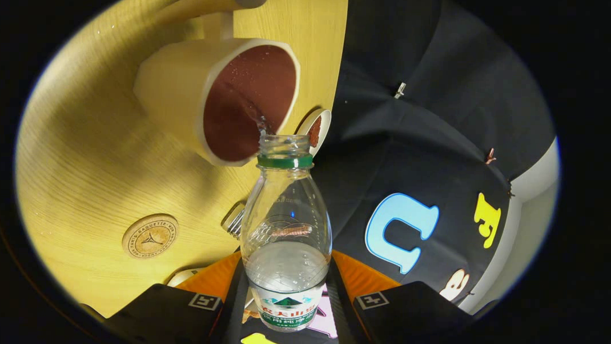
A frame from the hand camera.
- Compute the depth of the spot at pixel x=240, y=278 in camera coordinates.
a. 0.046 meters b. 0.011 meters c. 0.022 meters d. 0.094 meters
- d
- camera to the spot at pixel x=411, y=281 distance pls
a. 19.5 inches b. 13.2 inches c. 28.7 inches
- a
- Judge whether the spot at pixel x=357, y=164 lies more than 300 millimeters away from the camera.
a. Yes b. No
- a
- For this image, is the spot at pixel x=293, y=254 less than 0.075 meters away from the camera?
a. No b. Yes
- a
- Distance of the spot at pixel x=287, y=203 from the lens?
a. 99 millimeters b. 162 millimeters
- a
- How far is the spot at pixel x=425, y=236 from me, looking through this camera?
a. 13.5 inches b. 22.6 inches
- b
